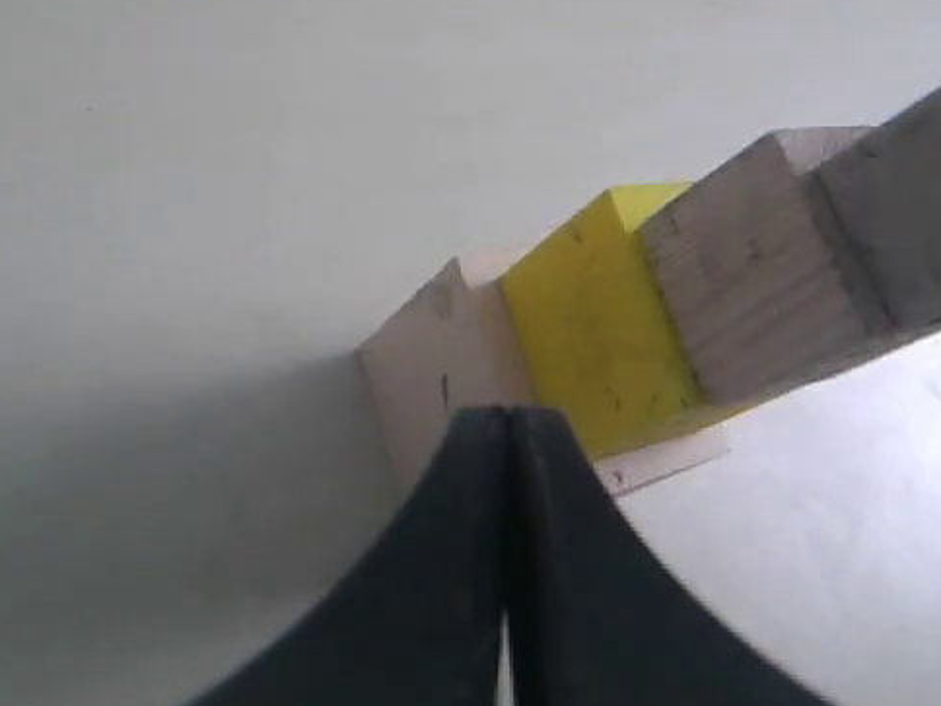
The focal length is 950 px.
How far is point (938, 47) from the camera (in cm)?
68.6
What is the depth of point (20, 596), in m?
0.265
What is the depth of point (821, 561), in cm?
41.6
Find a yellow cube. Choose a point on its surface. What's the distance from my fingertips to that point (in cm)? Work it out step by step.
Where the fingertips would meet: pixel (518, 478), depth ≈ 12.0 cm
Yellow cube: pixel (601, 345), depth ≈ 25.2 cm
Forward = object depth − fingertip depth = 25.2 − 12.0 = 13.2 cm
Right of the fingertips ≈ 2.4 cm
Down from the fingertips ≈ 0.0 cm
Total distance = √(forward² + right² + down²) = √(13.2² + 2.4² + 0.0²) = 13.4 cm
